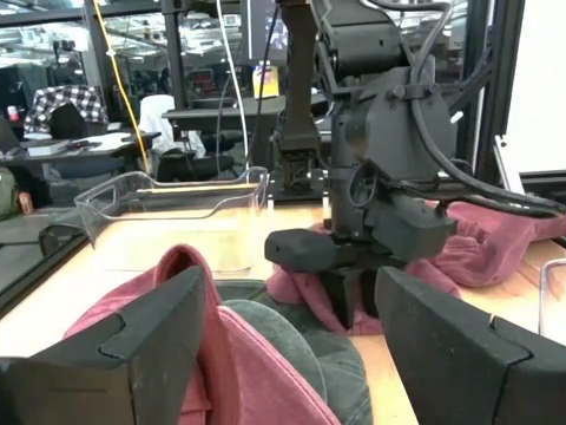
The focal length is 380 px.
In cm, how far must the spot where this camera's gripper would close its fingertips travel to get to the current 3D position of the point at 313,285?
25.7

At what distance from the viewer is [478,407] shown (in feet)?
0.223

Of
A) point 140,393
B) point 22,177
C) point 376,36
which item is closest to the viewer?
point 140,393

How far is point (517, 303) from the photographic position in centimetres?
42.5

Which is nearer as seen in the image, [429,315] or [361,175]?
[429,315]

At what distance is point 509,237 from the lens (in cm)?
44.3

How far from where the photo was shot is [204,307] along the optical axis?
94 mm

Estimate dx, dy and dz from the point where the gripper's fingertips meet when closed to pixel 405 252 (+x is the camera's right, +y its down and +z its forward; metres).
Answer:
(0.098, 0.013, 0.217)

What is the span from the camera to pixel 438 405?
7.9cm

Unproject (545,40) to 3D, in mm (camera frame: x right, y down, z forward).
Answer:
(450, -295, 683)

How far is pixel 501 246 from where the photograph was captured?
0.447 meters

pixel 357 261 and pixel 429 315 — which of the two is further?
pixel 357 261

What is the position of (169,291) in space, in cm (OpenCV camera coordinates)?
(-2.5, 1.7, 8.2)

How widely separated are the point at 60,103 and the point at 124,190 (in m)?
3.461

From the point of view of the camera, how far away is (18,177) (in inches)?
163.60

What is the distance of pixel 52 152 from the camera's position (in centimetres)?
213.3

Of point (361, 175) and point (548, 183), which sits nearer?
point (361, 175)

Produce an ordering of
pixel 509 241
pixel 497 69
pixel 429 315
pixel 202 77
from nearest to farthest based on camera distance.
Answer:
pixel 429 315 < pixel 509 241 < pixel 497 69 < pixel 202 77

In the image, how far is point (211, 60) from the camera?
3.189 m

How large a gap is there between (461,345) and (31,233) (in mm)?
4235

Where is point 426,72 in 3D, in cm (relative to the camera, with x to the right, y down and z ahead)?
(11.1, -10.9, 30.4)

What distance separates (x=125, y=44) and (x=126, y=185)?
3404 millimetres

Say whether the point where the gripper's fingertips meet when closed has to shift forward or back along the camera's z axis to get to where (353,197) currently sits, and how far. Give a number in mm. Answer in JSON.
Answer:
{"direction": "forward", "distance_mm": 244}

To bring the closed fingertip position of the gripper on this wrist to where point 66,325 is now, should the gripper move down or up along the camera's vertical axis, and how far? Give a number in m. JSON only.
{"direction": "down", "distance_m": 0.111}

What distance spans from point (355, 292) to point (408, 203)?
95 millimetres

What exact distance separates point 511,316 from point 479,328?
15.71 inches
